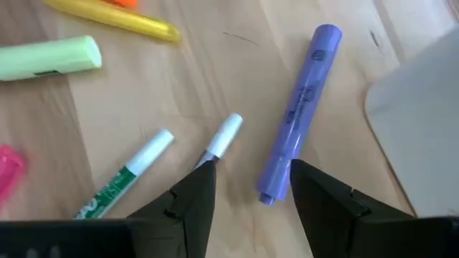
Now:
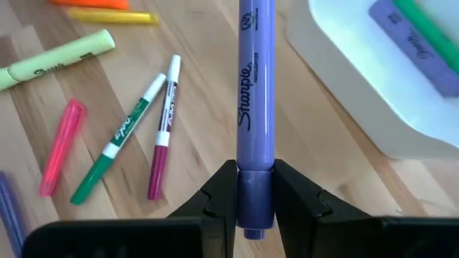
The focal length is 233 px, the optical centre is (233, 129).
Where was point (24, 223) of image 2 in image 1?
out of view
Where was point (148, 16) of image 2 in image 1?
[166, 28]
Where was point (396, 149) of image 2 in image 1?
out of view
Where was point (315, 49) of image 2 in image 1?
[426, 159]
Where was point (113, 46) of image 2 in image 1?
[98, 64]
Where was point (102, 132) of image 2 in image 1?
[48, 208]
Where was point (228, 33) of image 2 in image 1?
[282, 83]
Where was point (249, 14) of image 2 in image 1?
moved
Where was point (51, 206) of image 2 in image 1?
out of view
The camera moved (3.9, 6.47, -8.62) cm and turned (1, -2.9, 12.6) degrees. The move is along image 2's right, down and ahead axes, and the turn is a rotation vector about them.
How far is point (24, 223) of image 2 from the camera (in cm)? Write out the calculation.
In image 1: out of view, so can't triangulate
Depth ≈ 19.8 cm
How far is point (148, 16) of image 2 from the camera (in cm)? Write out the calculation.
In image 1: (166, 28)
Lens distortion: small
Without the rotation = (166, 28) rotated by (-1, 2.9, -12.6) degrees = (160, 50)
Shift in y = 50 - 16 = 34 px
Pixels from centre = 50 - 129 = -79 px
Depth = (focal length * move down - pixels from centre * move ahead) / shift = (233 * 6.47 - (-79) * (-8.62)) / 34 = (1507.51 - 680.98) / 34 = 826.53 / 34 = 24.3 cm
